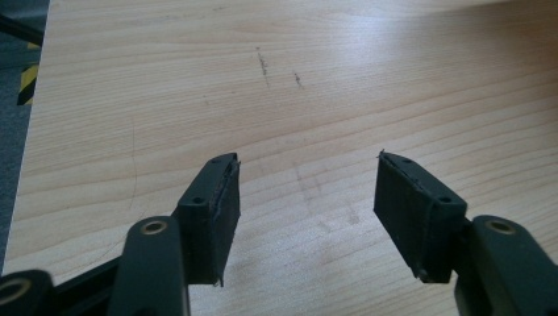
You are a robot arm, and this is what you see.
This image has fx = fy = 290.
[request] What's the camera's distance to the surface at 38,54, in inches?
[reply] Depth: 42.7 inches.
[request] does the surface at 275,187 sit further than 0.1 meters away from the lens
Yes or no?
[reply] yes
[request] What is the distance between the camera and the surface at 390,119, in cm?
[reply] The surface at 390,119 sits about 18.8 centimeters away.
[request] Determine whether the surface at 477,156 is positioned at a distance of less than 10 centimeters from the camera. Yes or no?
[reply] no
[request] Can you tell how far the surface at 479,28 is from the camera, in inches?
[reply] Its depth is about 9.4 inches.
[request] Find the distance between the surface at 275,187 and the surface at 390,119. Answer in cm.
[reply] It comes to 9.0 centimeters.
